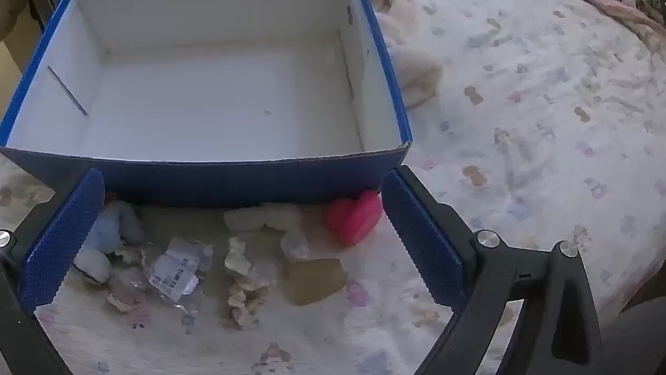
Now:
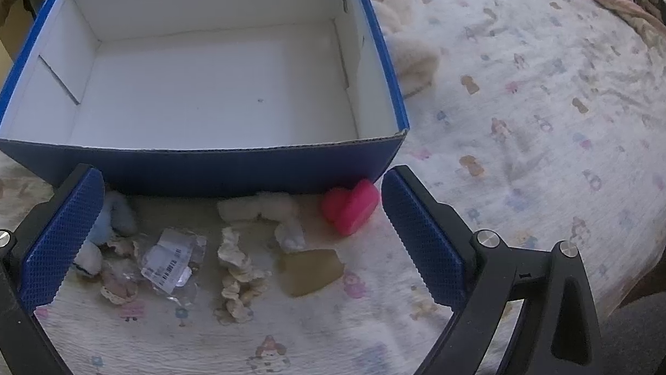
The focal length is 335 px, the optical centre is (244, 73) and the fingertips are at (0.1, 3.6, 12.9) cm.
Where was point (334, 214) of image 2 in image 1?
[339, 224]
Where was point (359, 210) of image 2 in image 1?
[363, 220]
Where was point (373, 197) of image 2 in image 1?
[377, 207]
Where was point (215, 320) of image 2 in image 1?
[221, 327]
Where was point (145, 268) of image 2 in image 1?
[152, 276]
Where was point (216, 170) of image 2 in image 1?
[225, 181]
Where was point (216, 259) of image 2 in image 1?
[223, 268]
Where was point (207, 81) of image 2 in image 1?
[214, 93]
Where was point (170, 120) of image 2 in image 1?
[177, 131]
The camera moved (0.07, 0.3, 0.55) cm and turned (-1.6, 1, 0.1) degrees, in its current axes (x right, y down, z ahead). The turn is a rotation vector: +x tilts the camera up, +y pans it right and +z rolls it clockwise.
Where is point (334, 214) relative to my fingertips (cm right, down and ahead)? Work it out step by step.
Same point in image 1: (339, 224)
Lens distortion: too large to triangulate
Depth by eye ≈ 25.5 cm
Right of the camera ≈ 7.5 cm
Down from the camera ≈ 11.7 cm
Offset = (right, down, depth) - fingertips = (7.5, 11.7, 25.5) - (0.1, 3.6, 12.9) = (7.4, 8.1, 12.6) cm
Between the fingers? no
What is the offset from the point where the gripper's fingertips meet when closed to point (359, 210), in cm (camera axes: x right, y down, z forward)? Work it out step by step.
Same point in image 1: (363, 220)
Lens distortion: too large to triangulate
Depth by eye ≈ 24.0 cm
Right of the camera ≈ 9.2 cm
Down from the camera ≈ 10.9 cm
Offset = (right, down, depth) - fingertips = (9.2, 10.9, 24.0) - (0.1, 3.6, 12.9) = (9.1, 7.3, 11.1) cm
Between the fingers? no
